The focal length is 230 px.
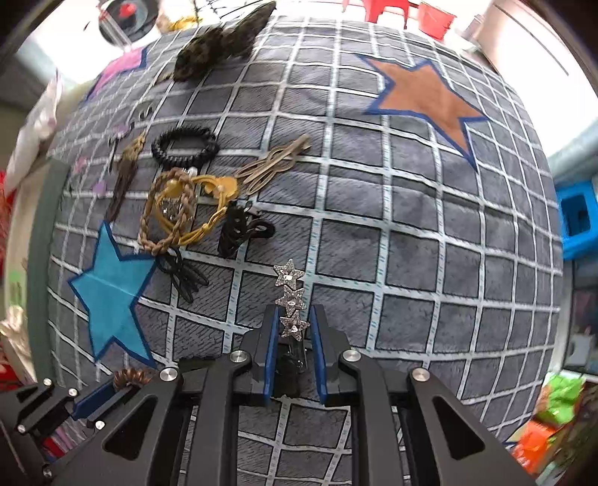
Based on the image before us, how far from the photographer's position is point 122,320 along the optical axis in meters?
0.141

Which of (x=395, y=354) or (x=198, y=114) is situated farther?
(x=198, y=114)

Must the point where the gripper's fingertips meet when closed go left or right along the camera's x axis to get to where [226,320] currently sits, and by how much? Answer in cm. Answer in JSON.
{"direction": "left", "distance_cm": 4.3}

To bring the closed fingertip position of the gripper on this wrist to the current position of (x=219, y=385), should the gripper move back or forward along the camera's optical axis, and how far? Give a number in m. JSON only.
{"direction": "back", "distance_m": 0.067}

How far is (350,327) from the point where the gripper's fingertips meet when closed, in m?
0.034

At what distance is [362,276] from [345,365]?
0.070 meters

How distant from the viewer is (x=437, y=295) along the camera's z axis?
127 millimetres

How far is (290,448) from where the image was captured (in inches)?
4.66

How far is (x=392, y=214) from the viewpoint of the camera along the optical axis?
137 mm

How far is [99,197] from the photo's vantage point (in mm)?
160

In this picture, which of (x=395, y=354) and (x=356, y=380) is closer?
(x=356, y=380)

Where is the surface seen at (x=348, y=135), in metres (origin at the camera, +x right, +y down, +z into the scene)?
(0.041, -0.088, 0.149)

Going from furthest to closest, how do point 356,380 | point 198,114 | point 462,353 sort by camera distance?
point 198,114
point 462,353
point 356,380

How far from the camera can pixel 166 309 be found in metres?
0.140

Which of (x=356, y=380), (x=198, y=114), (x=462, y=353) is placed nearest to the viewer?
(x=356, y=380)

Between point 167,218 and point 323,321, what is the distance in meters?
0.122

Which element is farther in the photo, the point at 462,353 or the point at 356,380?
the point at 462,353

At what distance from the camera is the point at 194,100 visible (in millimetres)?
166

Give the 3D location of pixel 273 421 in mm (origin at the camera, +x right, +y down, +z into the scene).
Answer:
(-13, 110, 123)

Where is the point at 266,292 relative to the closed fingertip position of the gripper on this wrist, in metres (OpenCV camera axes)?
(-0.017, -0.014, 0.007)

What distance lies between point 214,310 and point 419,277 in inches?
5.20

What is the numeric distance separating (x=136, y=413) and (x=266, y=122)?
0.187m

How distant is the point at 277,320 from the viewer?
0.109m

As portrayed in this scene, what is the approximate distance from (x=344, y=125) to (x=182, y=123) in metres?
0.138

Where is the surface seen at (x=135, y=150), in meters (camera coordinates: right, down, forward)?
(-0.149, -0.099, 0.163)

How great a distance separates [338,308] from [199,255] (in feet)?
0.311

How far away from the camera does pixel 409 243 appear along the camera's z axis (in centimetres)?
13.4
